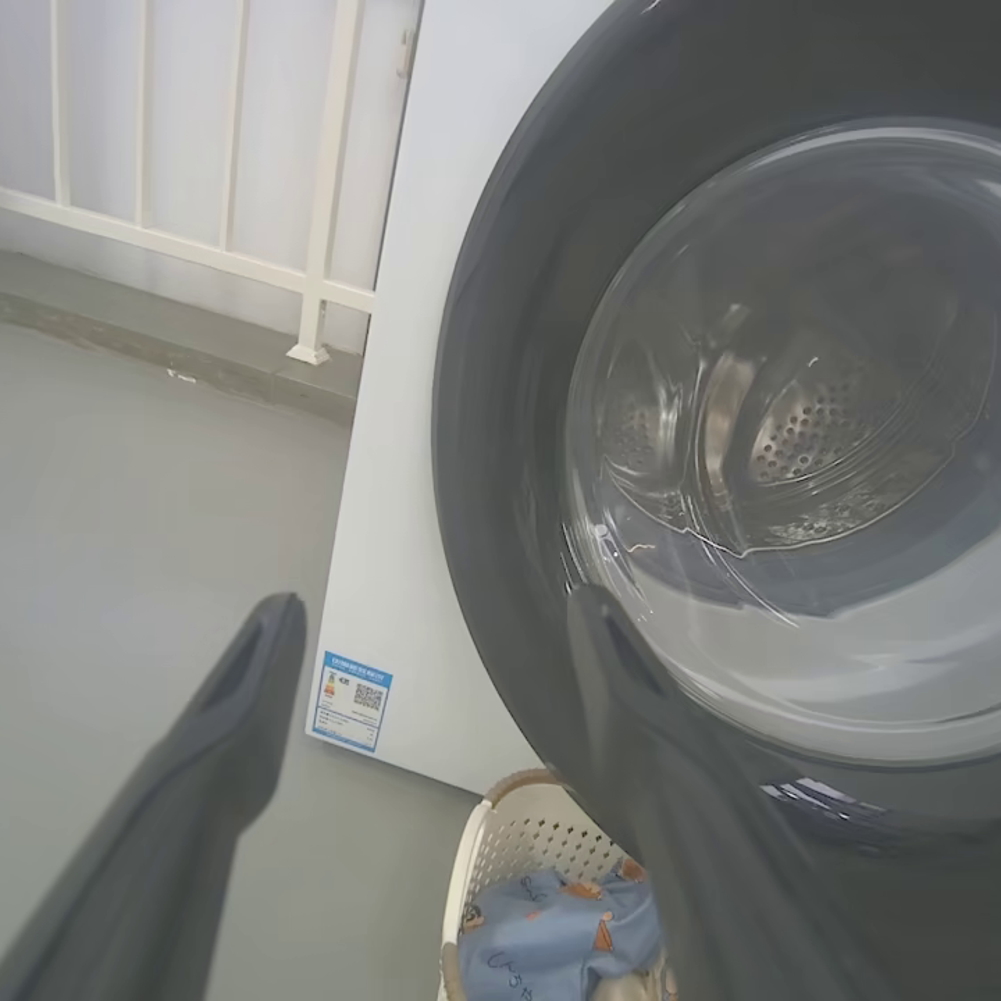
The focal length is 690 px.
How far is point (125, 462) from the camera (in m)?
0.97
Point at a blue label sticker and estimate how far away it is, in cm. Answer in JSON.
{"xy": [353, 686], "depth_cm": 58.7}
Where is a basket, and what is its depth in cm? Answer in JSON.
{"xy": [533, 832], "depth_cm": 51.8}
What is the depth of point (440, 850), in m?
0.57
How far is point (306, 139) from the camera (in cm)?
113.7
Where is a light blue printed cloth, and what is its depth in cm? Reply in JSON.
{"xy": [558, 933], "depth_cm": 42.3}
